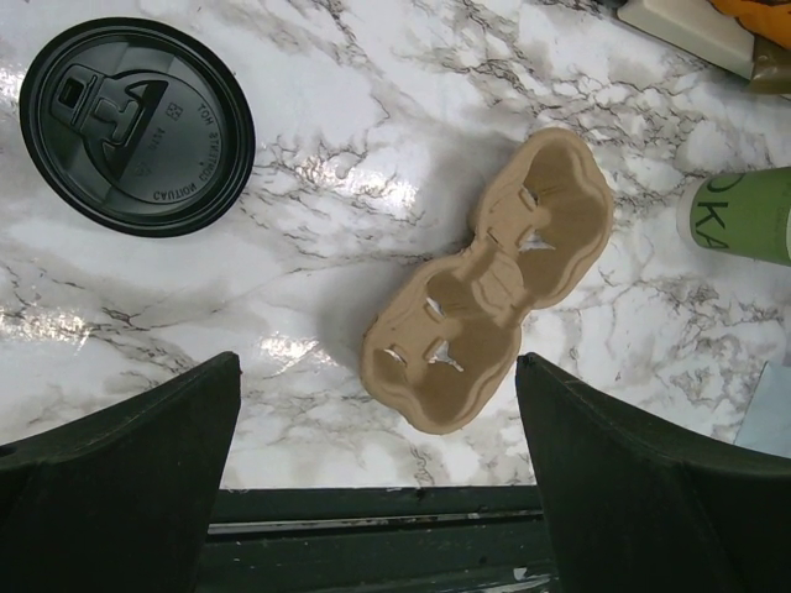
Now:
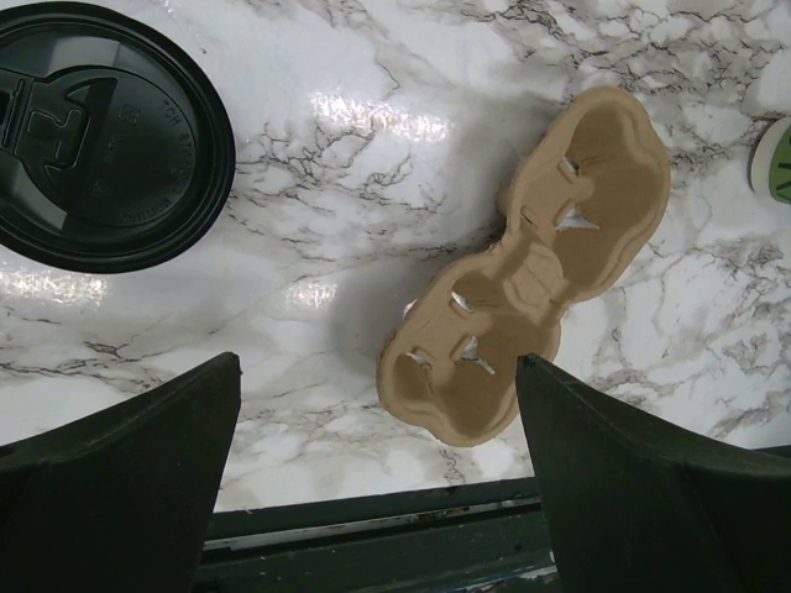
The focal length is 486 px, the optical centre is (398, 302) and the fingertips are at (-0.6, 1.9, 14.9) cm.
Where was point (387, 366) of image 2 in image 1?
[368, 346]
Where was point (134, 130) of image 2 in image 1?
[175, 124]
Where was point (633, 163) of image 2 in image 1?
[581, 194]
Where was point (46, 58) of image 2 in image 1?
[116, 61]
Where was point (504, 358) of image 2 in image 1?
[472, 358]
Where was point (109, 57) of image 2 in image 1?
[164, 65]
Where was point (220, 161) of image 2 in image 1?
[240, 159]
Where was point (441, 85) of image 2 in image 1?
[424, 120]
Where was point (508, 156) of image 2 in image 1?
[478, 183]
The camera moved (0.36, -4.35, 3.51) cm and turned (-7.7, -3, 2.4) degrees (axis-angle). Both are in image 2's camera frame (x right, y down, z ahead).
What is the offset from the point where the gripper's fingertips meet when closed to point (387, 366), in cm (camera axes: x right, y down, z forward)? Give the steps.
In image 1: (368, 346)
Lens distortion: small
With the camera's turn undone = (368, 346) rotated by (7.7, 3, -2.4) degrees = (394, 281)
Parallax in y = 281 - 366 = -85 px
Pixels from centre = 281 - 302 = -21 px
Depth = (focal length * move down - pixels from centre * move ahead) / parallax = (486 * (-4.35) - (-21) * 3.51) / (-85) = (-2114.1 - (-73.71)) / (-85) = -2040.39 / (-85) = 24.0 cm
Right of the camera = (x - centre x) * depth / focal length = (387 - 398) * 24.0 / 486 = -0.5 cm
Down from the camera = (y - centre y) * depth / focal length = (366 - 302) * 24.0 / 486 = 3.2 cm
Offset = (right, down, depth) - fingertips = (-0.5, 3.2, 24.0) - (-0.6, 1.9, 14.9) = (0.1, 1.3, 9.1) cm
Would the fingertips close on that exact spot? no
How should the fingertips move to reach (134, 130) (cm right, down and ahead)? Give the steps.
In image 1: (175, 124)
Lens distortion: small
With the camera's turn undone = (175, 124) rotated by (7.7, 3, -2.4) degrees = (184, 61)
Parallax in y = 61 - 130 = -69 px
Pixels from centre = 61 - 302 = -241 px
Depth = (focal length * move down - pixels from centre * move ahead) / parallax = (486 * (-4.35) - (-241) * 3.51) / (-69) = (-2114.1 - (-845.91)) / (-69) = -1268.19 / (-69) = 18.4 cm
Right of the camera ~ -10.2 cm
Down from the camera ~ -6.6 cm
Offset = (right, down, depth) - fingertips = (-10.2, -6.6, 18.4) - (-0.6, 1.9, 14.9) = (-9.6, -8.5, 3.5) cm
Would the fingertips close on that exact spot? no
